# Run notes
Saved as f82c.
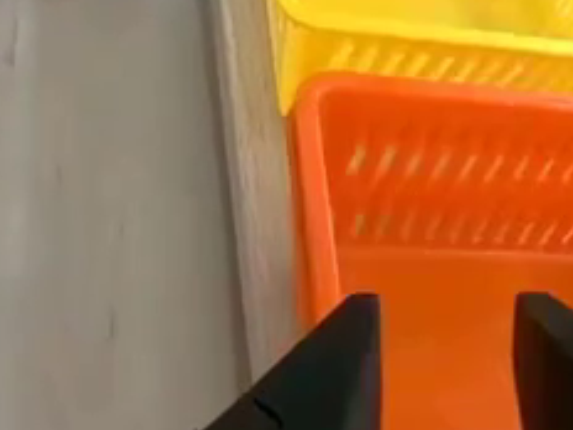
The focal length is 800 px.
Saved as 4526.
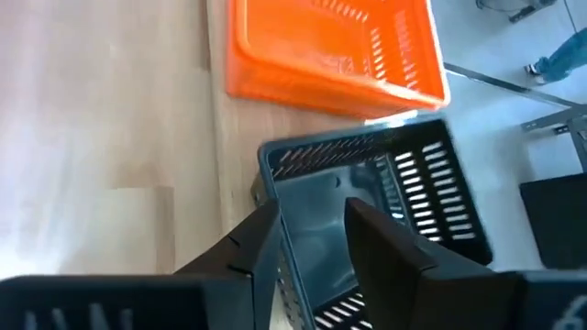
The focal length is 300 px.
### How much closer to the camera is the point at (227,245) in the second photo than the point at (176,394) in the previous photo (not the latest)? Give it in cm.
16.5 cm

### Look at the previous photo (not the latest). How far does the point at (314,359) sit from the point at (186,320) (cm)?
16.7 cm

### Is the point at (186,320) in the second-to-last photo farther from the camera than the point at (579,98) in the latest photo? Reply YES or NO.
NO

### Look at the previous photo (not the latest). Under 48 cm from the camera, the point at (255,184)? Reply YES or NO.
YES

